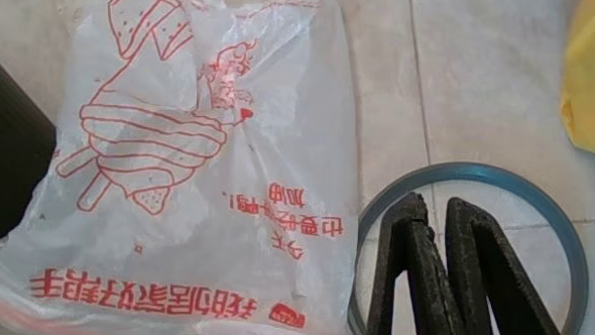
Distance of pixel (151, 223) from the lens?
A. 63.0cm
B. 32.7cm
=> A.
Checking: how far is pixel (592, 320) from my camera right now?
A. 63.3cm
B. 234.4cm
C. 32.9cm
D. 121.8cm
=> A.
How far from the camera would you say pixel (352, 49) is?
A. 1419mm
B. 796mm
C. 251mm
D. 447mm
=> B.
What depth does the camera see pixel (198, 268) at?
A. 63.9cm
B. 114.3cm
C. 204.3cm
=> A.
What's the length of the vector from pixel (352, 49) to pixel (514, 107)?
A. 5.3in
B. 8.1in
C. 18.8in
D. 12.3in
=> B.
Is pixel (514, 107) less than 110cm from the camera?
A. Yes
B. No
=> A.
